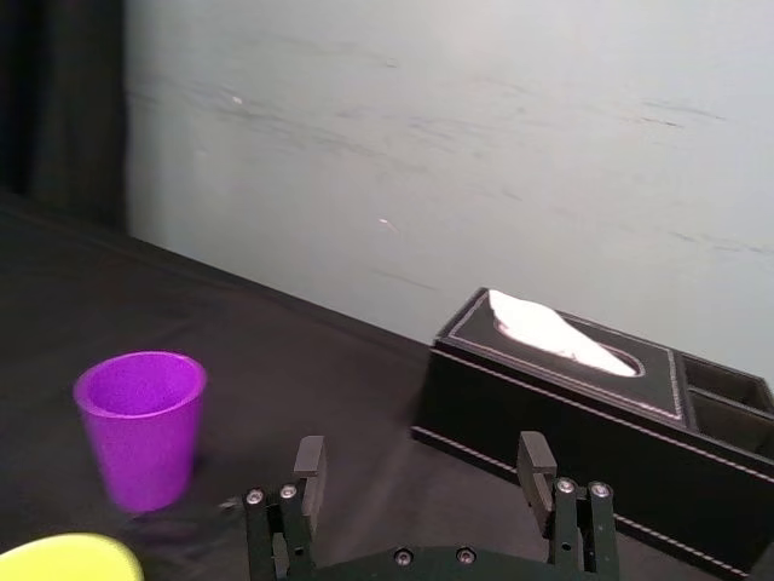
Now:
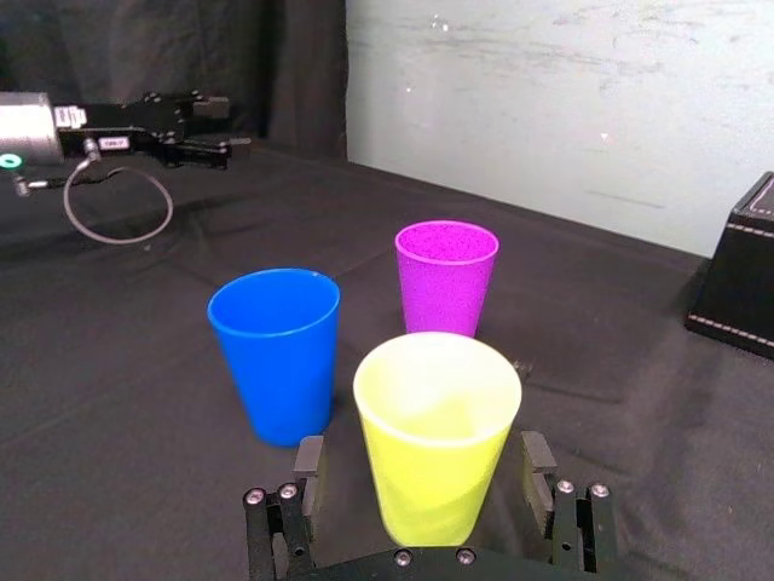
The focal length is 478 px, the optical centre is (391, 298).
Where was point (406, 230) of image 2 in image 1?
[101, 370]
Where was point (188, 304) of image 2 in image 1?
out of view
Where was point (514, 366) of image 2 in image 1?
[228, 504]
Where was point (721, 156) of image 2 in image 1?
[475, 250]
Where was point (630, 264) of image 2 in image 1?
[381, 364]
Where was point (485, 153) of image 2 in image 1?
[279, 225]
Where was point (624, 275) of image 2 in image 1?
[372, 377]
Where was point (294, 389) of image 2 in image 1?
out of view
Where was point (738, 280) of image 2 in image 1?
[446, 398]
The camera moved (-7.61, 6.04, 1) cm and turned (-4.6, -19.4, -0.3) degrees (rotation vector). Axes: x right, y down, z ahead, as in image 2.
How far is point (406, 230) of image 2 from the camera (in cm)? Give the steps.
Same point in image 1: (101, 370)
Lens distortion: small
Without the rotation = (101, 370) rotated by (4.6, 19.4, 0.3) degrees = (292, 323)
Parallax in x = 292 - 406 = -114 px
Pixels from centre = 292 - 391 = -99 px
Depth = (focal length * move right - pixels from centre * move ahead) / parallax = (478 * (-7.61) - (-99) * 1) / (-114) = (-3637.58 - (-99)) / (-114) = -3538.58 / (-114) = 31.0 cm
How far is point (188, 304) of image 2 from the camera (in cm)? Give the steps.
Same point in image 1: out of view, so can't triangulate
Estimated depth ~ 38.5 cm
